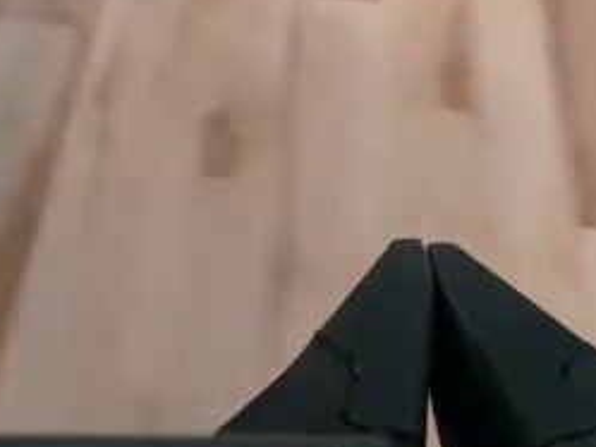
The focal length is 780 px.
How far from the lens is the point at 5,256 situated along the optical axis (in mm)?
310

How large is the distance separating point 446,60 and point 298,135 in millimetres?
94

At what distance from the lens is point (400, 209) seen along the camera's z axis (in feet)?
1.12

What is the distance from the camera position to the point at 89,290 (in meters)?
0.31

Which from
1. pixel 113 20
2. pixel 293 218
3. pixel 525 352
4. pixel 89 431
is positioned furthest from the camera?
pixel 113 20

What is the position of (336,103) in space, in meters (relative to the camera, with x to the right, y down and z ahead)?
(0.019, -0.058, 0.368)

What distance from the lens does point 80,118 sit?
13.63 inches

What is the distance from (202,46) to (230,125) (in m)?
0.05

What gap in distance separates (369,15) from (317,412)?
36.1 cm

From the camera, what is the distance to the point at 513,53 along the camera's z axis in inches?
15.72

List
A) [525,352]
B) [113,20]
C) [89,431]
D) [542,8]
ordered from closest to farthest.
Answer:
[525,352] < [89,431] < [113,20] < [542,8]

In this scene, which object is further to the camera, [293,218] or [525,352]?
[293,218]

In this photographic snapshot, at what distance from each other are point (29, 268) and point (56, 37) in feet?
0.40

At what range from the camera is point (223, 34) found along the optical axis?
1.249ft

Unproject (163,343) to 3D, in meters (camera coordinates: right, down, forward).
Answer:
(-0.050, 0.044, 0.300)

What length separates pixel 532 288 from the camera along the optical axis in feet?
1.08

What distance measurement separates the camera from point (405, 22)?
1.315ft

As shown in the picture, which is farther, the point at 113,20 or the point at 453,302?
the point at 113,20

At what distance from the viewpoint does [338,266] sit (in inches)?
12.80

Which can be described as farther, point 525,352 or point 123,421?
point 123,421

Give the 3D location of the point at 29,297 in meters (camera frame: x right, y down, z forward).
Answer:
(-0.101, 0.027, 0.303)

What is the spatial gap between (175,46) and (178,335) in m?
0.15

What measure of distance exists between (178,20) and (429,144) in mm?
139
